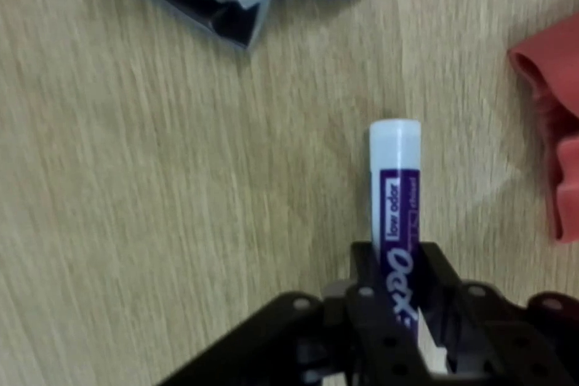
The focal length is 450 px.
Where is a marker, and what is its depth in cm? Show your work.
Pixel: (394, 133)
Edge pixels: (371, 229), (418, 229)
Apparent span = 418 - 371 = 47 px
Real span ≈ 1.7 cm
Distance = focal length × real span / apparent span = 450 × 1.7 / 47 = 16.3 cm
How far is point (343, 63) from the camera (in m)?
0.159
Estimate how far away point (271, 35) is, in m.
0.152
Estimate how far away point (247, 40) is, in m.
0.144
